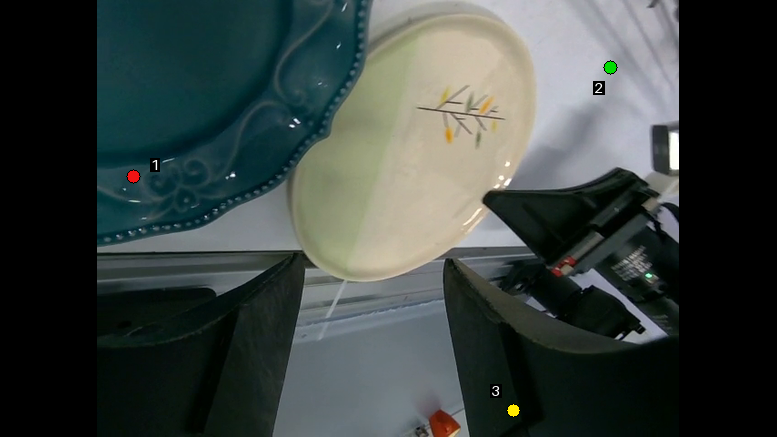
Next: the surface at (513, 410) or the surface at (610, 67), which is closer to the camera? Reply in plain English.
Between the surface at (513, 410) and the surface at (610, 67), the one that comes first in depth is the surface at (513, 410).
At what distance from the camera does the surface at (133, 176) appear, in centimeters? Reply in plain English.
In camera coordinates, the surface at (133, 176) has a depth of 15.2 cm.
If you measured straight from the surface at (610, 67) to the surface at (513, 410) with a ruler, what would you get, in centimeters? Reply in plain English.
distance from the surface at (610, 67) to the surface at (513, 410) is roughly 37.9 cm
